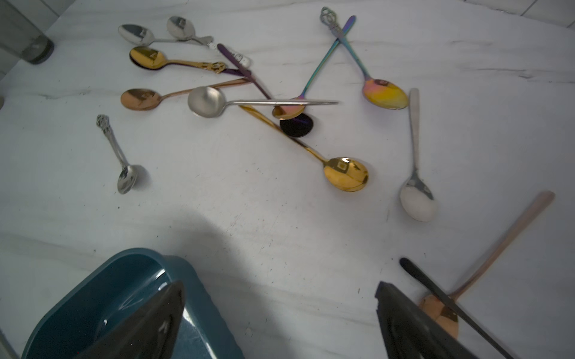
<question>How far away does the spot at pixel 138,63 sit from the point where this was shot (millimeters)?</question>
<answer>About 337mm</answer>
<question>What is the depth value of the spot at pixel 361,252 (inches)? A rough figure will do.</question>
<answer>About 9in</answer>
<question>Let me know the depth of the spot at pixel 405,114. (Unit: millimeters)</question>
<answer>About 265mm</answer>
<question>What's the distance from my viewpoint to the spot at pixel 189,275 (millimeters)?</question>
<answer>About 227mm</answer>
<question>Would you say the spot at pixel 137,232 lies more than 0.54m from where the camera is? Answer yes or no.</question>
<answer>No</answer>
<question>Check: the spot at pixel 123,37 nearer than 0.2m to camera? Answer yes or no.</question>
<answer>No</answer>
